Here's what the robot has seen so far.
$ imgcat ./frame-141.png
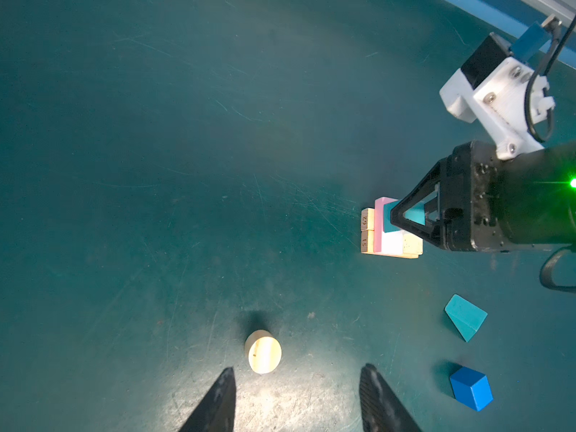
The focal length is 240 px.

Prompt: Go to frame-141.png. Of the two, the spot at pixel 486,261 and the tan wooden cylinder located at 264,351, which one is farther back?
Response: The spot at pixel 486,261.

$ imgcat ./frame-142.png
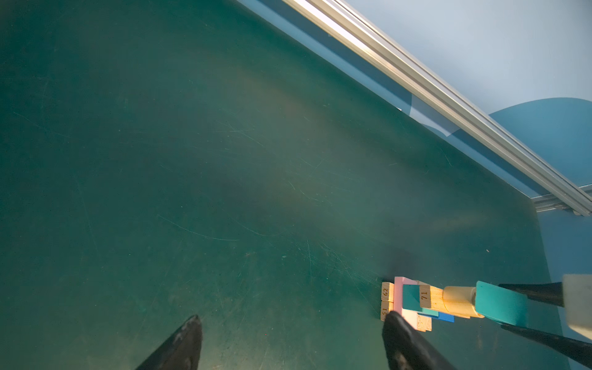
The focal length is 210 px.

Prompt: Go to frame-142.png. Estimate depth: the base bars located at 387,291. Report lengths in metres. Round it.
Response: 0.30 m.

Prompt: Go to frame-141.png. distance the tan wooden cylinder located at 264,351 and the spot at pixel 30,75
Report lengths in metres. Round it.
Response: 0.30 m.

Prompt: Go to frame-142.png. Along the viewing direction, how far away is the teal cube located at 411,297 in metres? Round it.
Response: 0.27 m.

